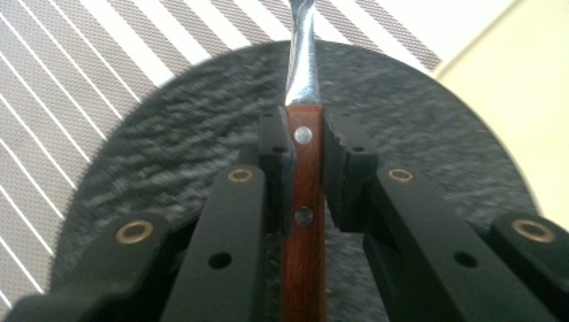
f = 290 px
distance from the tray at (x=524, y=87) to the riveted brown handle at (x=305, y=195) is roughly 16 cm
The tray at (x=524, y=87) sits 17 cm from the camera.
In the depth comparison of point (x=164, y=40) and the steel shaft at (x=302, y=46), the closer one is the steel shaft at (x=302, y=46).
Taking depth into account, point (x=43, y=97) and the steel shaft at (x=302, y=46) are 14 cm apart.
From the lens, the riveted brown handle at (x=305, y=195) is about 10 cm away.
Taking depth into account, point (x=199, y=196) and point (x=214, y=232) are 8 cm apart.
